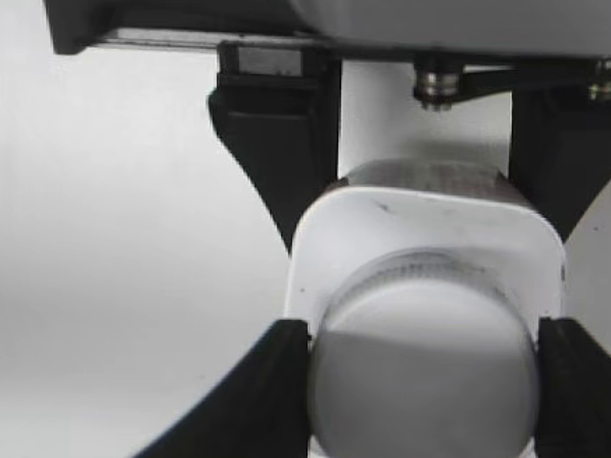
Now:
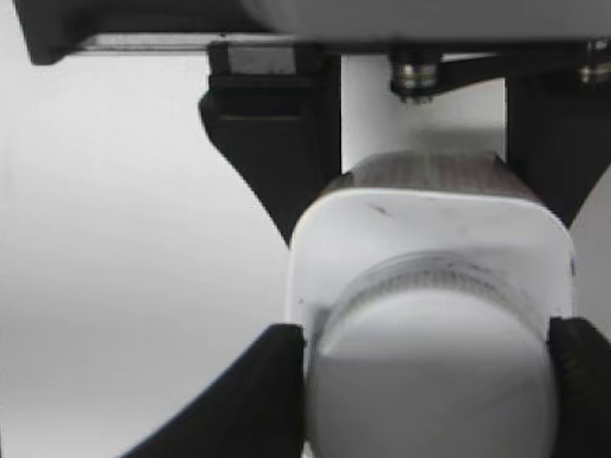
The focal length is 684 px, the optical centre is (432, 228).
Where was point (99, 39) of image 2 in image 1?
[122, 33]
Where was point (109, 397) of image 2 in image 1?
[92, 383]
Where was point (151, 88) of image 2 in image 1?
[157, 83]
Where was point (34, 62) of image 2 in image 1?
[56, 51]
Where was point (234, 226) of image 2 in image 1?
[228, 222]
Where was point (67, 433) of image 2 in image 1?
[47, 417]
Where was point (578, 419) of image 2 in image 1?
on the gripper
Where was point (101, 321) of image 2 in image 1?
[90, 308]
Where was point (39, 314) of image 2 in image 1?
[28, 298]
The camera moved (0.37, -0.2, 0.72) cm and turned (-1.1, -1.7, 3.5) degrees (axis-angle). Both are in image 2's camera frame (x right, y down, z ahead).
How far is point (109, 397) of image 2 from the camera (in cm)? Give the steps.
Match in image 1: (92, 383)
Lens distortion: small
With the camera's turn undone = (92, 383) rotated by (1.1, 1.7, -3.5) degrees = (128, 387)
Disparity in x = 128 - 109 = 19 px
Pixels from centre = 128 - 432 = -304 px
Depth = (focal length * move right - pixels from centre * move ahead) / disparity = (684 * 0.37 - (-304) * 0.72) / 19 = (253.08 - (-218.88)) / 19 = 471.96 / 19 = 24.8 cm
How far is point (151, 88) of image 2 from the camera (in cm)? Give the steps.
Match in image 1: (157, 83)
Lens distortion: small
With the camera's turn undone = (157, 83) rotated by (1.1, 1.7, -3.5) degrees = (171, 87)
Disparity in x = 171 - 151 = 20 px
Pixels from centre = 171 - 432 = -261 px
Depth = (focal length * move right - pixels from centre * move ahead) / disparity = (684 * 0.37 - (-261) * 0.72) / 20 = (253.08 - (-187.92)) / 20 = 441 / 20 = 22.1 cm
